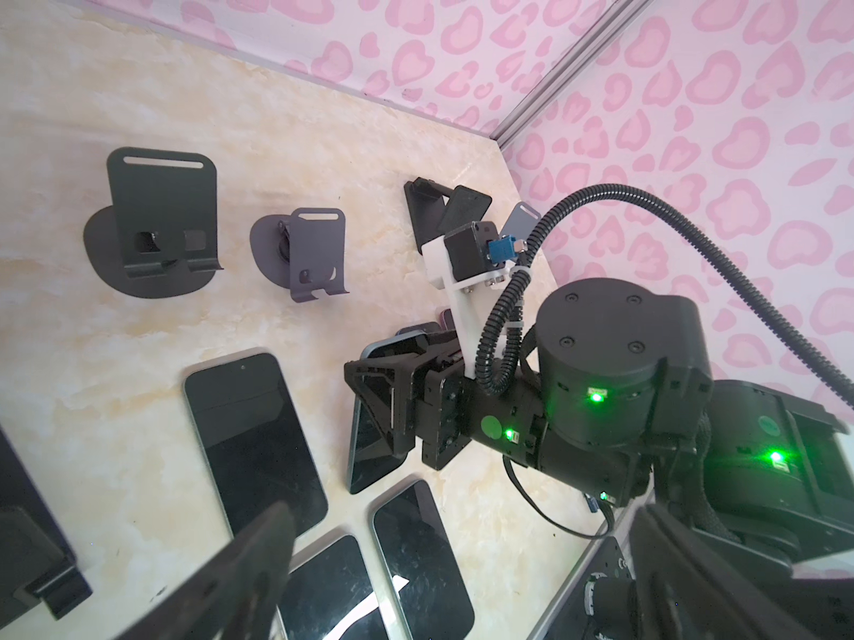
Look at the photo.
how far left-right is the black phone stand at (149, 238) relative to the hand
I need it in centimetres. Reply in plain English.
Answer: From here, 21.6 centimeters to the left.
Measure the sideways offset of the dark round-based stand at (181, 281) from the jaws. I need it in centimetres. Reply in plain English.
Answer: Something like 23.5 centimeters to the left.
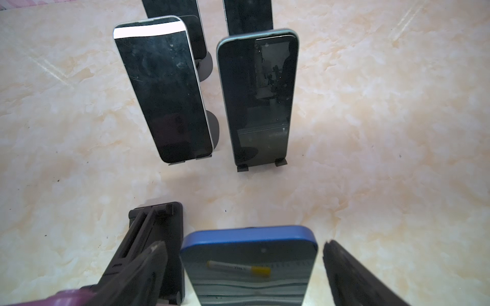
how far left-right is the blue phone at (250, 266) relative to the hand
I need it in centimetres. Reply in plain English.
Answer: From here, 0.5 centimeters to the right.
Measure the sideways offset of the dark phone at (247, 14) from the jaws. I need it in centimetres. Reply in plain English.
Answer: Something like 1.0 centimeters to the right.
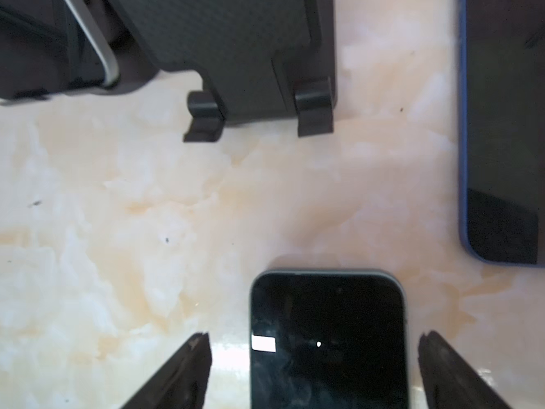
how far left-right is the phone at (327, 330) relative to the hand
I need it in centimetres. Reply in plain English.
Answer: From here, 0.8 centimeters to the right.
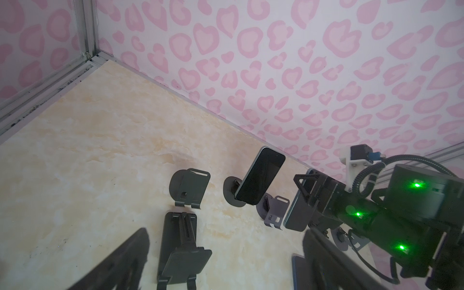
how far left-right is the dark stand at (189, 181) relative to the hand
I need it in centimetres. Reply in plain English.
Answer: From here, 7.5 centimeters to the left.
